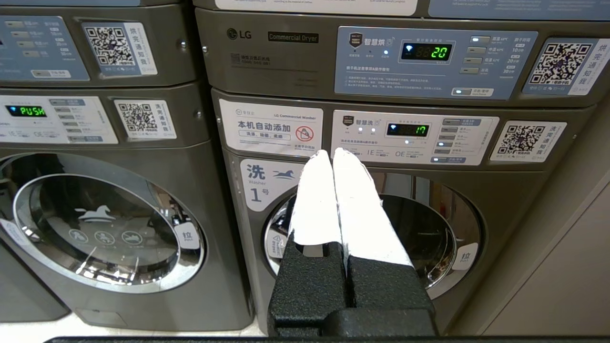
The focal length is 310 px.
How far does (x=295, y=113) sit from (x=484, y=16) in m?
0.310

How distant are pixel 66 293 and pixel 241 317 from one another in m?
0.588

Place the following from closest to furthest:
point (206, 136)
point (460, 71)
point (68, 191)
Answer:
point (460, 71) → point (206, 136) → point (68, 191)

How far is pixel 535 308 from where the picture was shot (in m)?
0.888

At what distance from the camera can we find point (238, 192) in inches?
27.52

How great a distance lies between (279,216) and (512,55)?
1.737ft

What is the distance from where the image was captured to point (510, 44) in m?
0.444

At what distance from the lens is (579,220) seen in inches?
27.08

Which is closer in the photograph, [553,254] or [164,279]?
[553,254]

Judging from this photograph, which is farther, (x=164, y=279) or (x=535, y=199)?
(x=164, y=279)

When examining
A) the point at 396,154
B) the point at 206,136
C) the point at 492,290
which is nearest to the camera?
the point at 396,154

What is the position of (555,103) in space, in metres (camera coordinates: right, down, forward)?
(0.413, -0.113, 0.511)

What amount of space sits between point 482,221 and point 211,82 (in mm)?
651

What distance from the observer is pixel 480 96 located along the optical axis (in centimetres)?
49.6

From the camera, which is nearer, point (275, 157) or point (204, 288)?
point (275, 157)

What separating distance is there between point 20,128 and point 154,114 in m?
0.276

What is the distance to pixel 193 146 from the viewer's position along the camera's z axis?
25.62 inches

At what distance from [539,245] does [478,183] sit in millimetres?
317

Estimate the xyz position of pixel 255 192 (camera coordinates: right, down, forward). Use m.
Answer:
(-0.112, 0.045, 0.681)

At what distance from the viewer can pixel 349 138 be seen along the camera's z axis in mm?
563

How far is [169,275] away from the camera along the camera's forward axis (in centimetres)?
92.1

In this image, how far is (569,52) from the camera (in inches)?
18.00

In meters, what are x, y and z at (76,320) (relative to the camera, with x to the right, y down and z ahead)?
(-0.898, 0.581, 1.202)
